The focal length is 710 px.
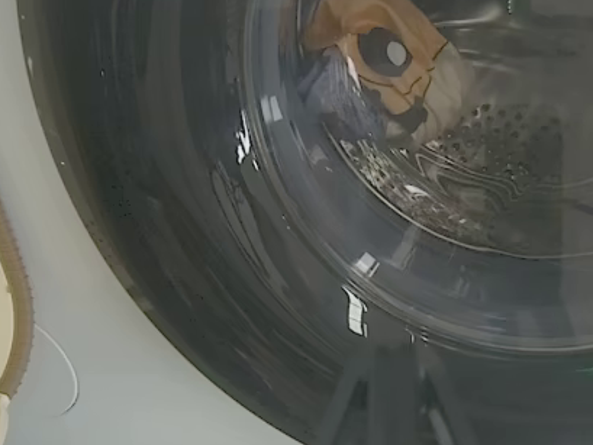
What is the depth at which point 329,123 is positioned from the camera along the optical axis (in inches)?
16.72

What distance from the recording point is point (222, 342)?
1.244 ft

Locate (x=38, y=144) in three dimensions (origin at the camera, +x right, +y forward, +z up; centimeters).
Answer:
(-14.1, 41.8, 4.3)

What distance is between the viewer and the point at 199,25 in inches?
12.89

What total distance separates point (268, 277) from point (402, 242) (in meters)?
0.09

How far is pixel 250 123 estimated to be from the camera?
1.190ft

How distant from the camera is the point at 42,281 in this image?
0.47 m

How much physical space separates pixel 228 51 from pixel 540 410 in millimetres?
248

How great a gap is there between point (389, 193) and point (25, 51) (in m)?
0.21

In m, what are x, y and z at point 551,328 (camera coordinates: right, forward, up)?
(0.143, 0.372, -0.060)

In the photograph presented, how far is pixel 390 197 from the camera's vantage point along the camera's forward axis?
16.86 inches

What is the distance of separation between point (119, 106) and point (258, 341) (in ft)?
0.45

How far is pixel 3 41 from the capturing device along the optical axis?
389mm

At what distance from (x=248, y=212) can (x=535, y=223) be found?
16.9 centimetres

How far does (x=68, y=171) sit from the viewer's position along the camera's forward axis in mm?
370

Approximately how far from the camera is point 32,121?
0.41 meters

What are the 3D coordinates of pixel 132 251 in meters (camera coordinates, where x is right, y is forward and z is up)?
(-0.080, 0.370, -0.016)

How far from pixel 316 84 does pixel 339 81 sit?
0.046 feet
